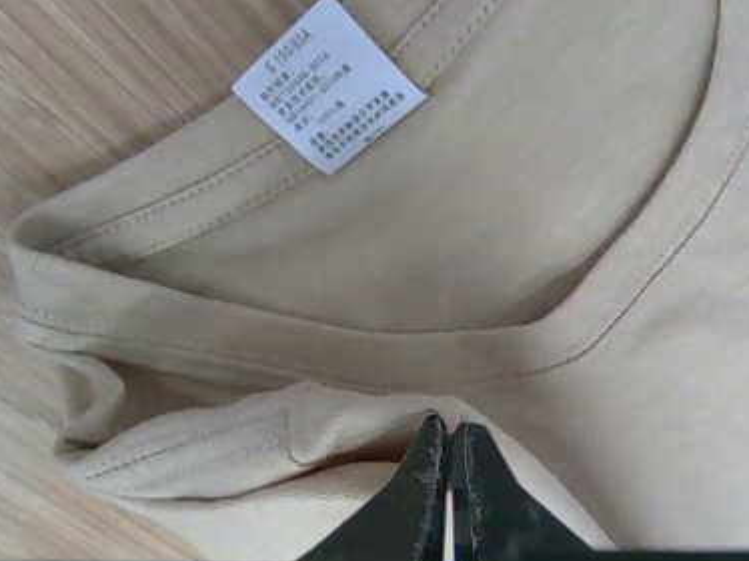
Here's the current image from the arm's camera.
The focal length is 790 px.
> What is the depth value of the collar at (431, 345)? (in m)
The camera is 0.217 m from the collar at (431, 345).
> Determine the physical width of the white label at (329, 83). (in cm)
Probably around 3.1 cm.
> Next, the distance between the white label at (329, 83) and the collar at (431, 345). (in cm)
They're about 7.6 cm apart.
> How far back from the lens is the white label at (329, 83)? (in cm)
Close to 17.1 cm.
